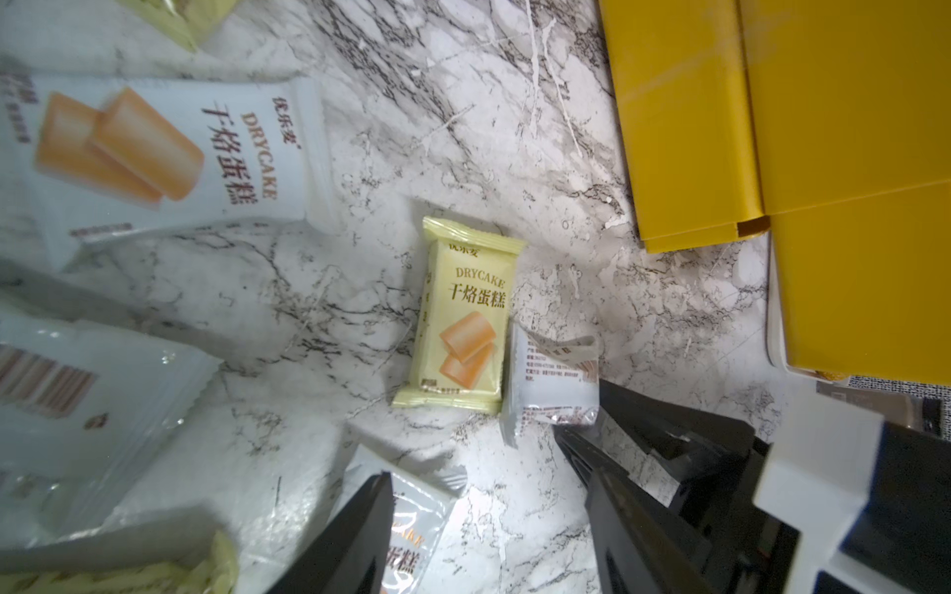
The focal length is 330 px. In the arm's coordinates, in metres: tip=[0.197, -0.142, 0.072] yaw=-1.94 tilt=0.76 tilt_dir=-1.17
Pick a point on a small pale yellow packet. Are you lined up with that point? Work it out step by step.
Small pale yellow packet: at (467, 289)
Spot straight below the gripper: (406, 427)
Offset right in the image ≈ 0.022 m
Offset up in the image ≈ 0.058 m
Image right, in the arm's axes = (cos(yaw), sin(yaw)) = (cos(-1.94), sin(-1.94)) = (-0.361, -0.933)
Image up, in the arm's axes = (-sin(yaw), cos(yaw)) = (0.933, -0.361)
Move = offset right × image right + offset up × image up = 0.022 × (-0.361, -0.933) + 0.058 × (0.933, -0.361) = (0.046, -0.041) m
Target = tip + move = (0.197, -0.142) + (0.046, -0.041) = (0.243, -0.183) m
Length of the move = √(0.046² + (-0.041)²) = 0.062 m
Lined up (within 0.02 m)? 0.062 ≥ 0.02, so no
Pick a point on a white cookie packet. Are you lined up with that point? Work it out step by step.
White cookie packet: at (553, 370)
Spot straight below the gripper: (406, 427)
Offset right in the image ≈ 0.066 m
Offset up in the image ≈ 0.021 m
Image right, in the arm's axes = (cos(yaw), sin(yaw)) = (cos(-1.94), sin(-1.94)) = (-0.361, -0.933)
Image up, in the arm's axes = (-sin(yaw), cos(yaw)) = (0.933, -0.361)
Move = offset right × image right + offset up × image up = 0.066 × (-0.361, -0.933) + 0.021 × (0.933, -0.361) = (-0.004, -0.069) m
Target = tip + move = (0.197, -0.142) + (-0.004, -0.069) = (0.193, -0.211) m
Length of the move = √((-0.004)² + (-0.069)²) = 0.069 m
Lined up (within 0.02 m)? 0.069 ≥ 0.02, so no
